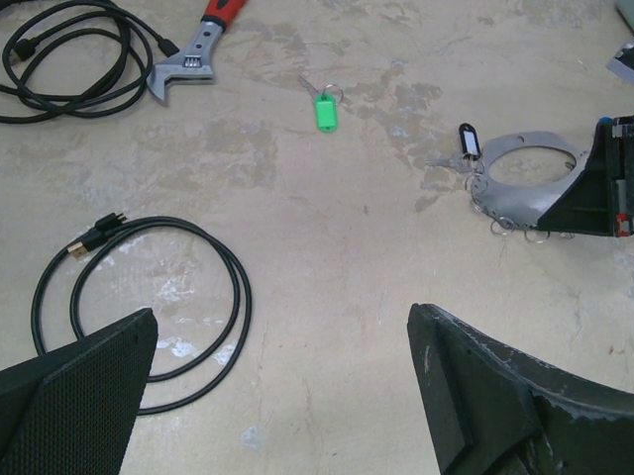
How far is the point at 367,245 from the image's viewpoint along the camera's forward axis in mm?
418

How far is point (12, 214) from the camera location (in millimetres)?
377

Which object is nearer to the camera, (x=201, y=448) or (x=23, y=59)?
(x=201, y=448)

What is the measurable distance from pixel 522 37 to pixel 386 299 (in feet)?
1.388

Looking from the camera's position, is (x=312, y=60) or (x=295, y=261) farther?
(x=312, y=60)

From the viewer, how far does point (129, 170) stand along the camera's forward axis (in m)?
0.410

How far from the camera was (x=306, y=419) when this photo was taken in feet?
1.151

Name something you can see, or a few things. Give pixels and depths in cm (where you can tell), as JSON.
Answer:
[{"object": "dark key", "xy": [468, 142], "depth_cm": 47.9}, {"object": "green key", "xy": [325, 109], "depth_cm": 46.5}, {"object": "keyring", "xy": [519, 206]}, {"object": "wrench", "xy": [197, 59], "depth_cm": 45.7}]

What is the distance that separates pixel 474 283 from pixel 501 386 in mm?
359

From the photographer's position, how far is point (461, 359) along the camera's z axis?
102mm

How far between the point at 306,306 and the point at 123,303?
15.9 cm

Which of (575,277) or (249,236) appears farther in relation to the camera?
(575,277)

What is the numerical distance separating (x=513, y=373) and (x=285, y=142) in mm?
390

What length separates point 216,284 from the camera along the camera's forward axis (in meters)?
0.381

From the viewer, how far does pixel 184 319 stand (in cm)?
36.6

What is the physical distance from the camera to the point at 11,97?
0.419m

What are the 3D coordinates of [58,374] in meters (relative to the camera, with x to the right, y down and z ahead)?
(-0.051, 0.027, 0.083)

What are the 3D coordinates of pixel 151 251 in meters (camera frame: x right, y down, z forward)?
(-0.151, 0.013, 0.383)
